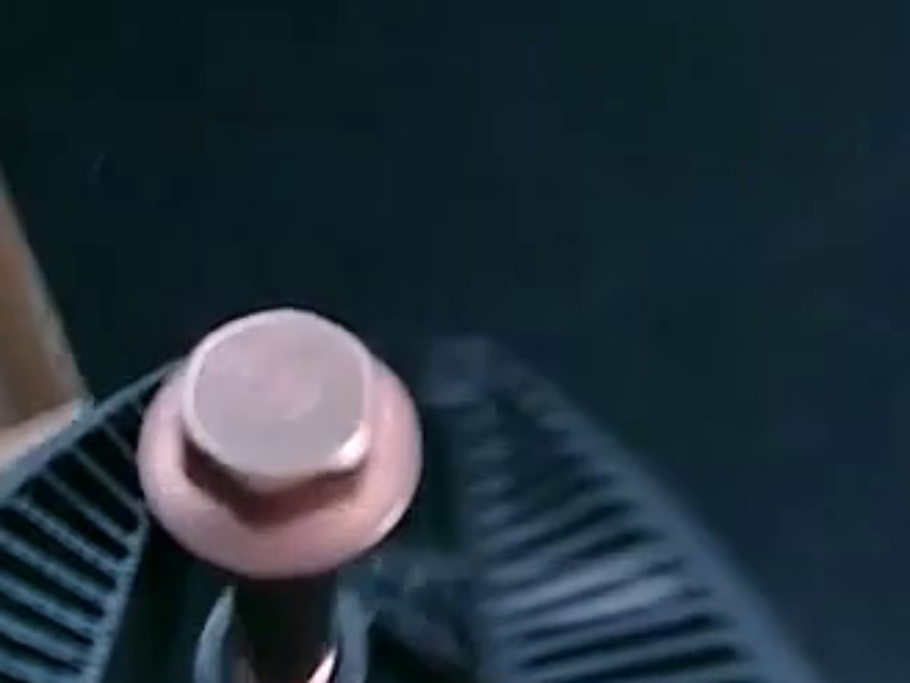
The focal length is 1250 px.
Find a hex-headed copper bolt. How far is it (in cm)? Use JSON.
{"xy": [280, 441], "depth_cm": 9.9}
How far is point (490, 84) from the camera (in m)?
0.444
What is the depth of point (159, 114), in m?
0.392
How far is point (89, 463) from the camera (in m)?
0.109
